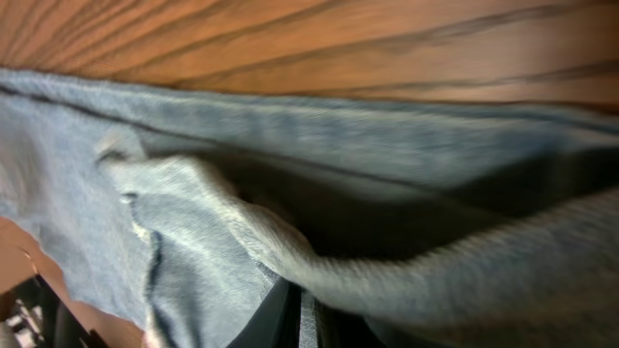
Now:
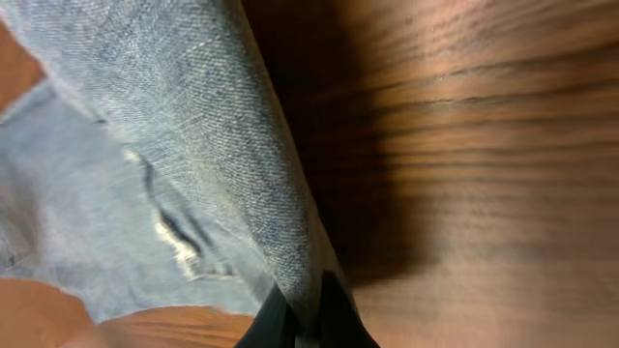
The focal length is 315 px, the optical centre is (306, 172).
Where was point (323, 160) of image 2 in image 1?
out of view
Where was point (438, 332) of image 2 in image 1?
out of view
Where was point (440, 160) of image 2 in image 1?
out of view
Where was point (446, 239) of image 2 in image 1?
out of view
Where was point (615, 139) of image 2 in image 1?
out of view
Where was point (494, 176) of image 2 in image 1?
out of view
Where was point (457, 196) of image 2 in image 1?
out of view
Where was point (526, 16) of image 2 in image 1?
out of view
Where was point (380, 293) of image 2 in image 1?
out of view
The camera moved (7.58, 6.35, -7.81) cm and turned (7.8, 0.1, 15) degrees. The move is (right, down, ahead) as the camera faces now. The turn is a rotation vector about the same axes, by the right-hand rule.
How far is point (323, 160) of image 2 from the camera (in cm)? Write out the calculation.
In image 1: out of view, so can't triangulate
Estimated depth: about 14.1 cm
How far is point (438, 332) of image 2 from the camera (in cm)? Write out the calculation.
In image 1: out of view, so can't triangulate
Estimated depth: about 14.6 cm
